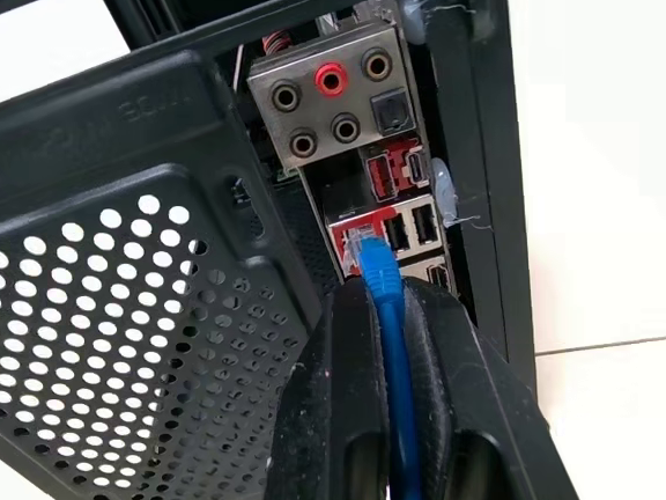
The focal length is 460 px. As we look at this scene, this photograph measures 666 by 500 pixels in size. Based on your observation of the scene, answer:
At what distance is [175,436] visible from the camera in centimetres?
14.3

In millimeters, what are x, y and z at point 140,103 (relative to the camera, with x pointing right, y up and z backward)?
(-38, 29, -90)

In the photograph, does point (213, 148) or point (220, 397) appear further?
point (220, 397)

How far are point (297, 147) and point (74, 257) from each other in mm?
58

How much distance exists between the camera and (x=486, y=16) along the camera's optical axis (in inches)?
3.77

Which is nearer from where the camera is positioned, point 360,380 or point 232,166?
point 360,380

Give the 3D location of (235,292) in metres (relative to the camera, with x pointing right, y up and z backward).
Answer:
(-0.025, -0.011, -0.117)

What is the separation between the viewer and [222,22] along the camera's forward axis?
0.093 m

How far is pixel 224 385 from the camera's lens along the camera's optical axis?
0.134 m

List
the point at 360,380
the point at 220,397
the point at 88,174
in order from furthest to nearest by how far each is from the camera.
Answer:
the point at 220,397 → the point at 88,174 → the point at 360,380

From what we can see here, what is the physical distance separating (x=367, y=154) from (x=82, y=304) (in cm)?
8.0

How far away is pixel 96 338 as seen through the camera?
121mm

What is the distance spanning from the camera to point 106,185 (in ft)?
0.320

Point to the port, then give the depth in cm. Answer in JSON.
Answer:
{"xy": [359, 242], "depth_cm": 11.1}

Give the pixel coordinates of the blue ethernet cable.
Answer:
[383, 277]

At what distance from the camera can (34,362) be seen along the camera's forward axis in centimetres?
12.2

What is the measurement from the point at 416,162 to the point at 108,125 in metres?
0.068

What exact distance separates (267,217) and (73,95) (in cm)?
4.7

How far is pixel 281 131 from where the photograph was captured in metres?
0.098
